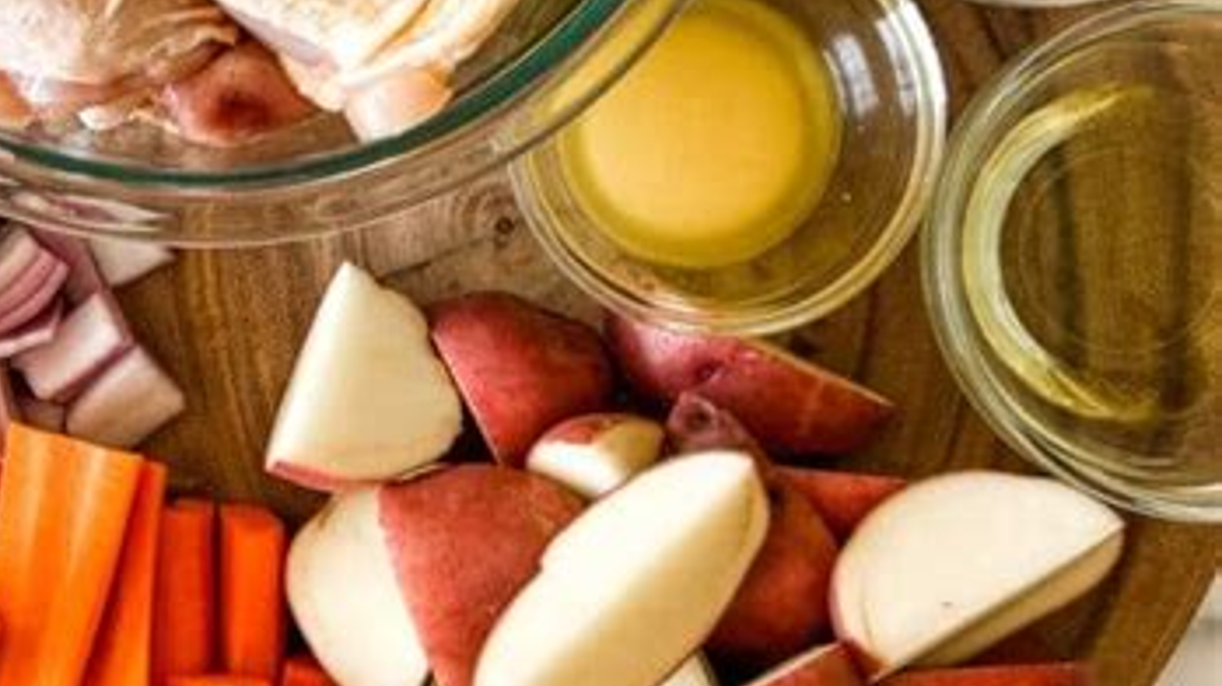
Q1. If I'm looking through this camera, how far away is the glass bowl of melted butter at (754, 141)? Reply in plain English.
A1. From the lens, the glass bowl of melted butter at (754, 141) is about 68.8 cm away.

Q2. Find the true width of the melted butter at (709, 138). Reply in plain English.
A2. The melted butter at (709, 138) has a width of 5.5 cm.

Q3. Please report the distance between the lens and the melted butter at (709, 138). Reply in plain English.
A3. By my estimate, the melted butter at (709, 138) is 68.6 cm from the camera.

